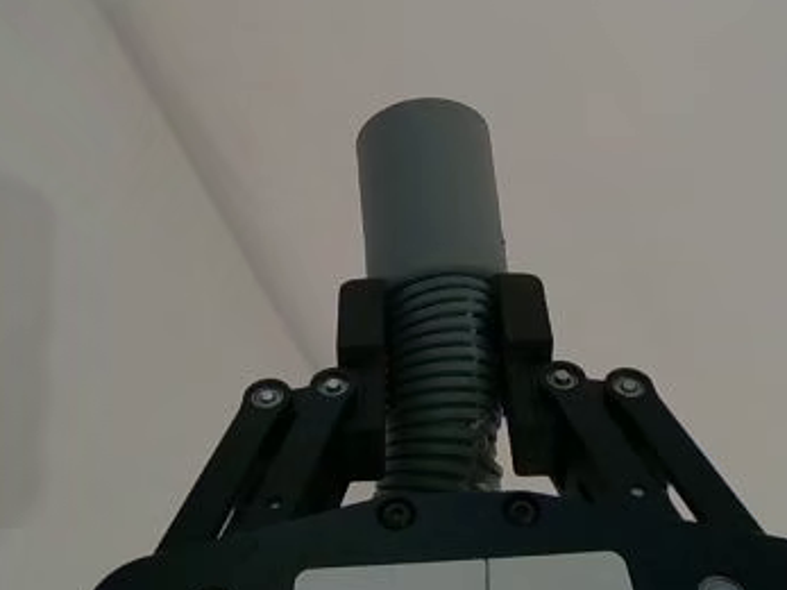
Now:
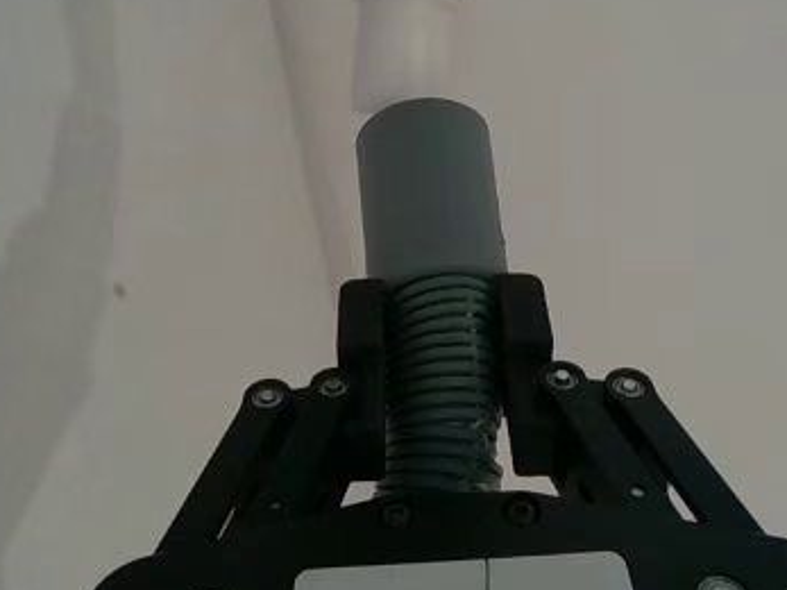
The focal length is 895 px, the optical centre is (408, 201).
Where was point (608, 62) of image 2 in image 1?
out of view
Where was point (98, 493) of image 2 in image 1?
out of view
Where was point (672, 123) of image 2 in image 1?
out of view
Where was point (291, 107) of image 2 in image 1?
[82, 32]
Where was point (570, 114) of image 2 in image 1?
out of view
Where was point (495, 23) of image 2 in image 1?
out of view
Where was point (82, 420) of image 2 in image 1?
out of view
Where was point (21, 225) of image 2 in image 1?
out of view
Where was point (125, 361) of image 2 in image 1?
out of view
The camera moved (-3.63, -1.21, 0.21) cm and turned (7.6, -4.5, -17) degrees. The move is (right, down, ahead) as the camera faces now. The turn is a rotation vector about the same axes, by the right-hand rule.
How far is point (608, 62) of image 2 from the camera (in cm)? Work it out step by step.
Match in image 1: out of view, so can't triangulate
Depth ~ 41.6 cm
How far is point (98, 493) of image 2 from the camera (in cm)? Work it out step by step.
Match in image 1: out of view, so can't triangulate
Depth ~ 24.4 cm
